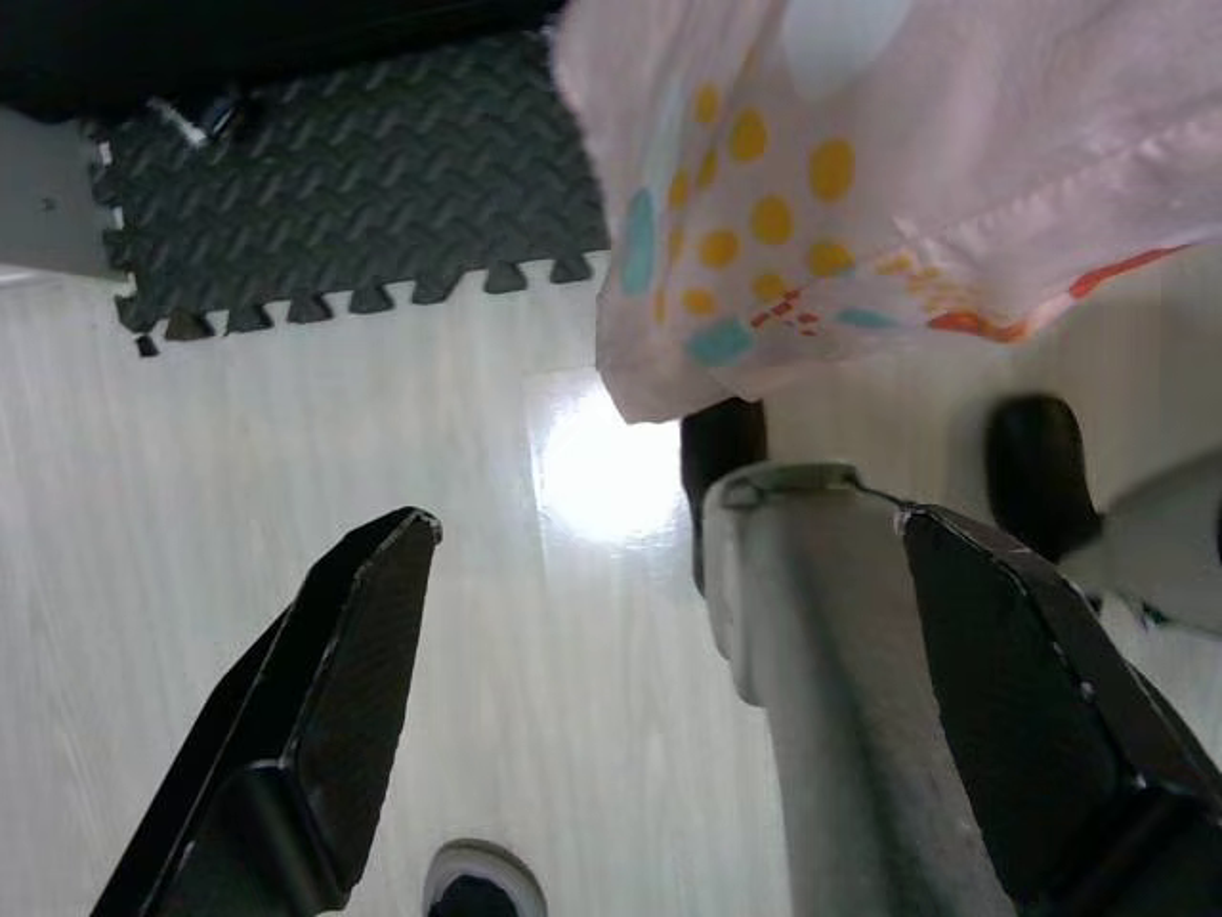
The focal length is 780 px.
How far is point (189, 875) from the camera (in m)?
0.061
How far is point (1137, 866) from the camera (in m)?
0.068
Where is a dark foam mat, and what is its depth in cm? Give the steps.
Location: (327, 190)
Edge pixels: (311, 78), (373, 313)
Span in the image = √((373 − 311)² + (313 − 78)²) = 243 px
Actual span ≈ 18.0 cm
Distance from the camera = focal length × actual span ÷ span in the image = 780 × 18.0 ÷ 243 = 57.8 cm
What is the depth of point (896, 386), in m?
0.624
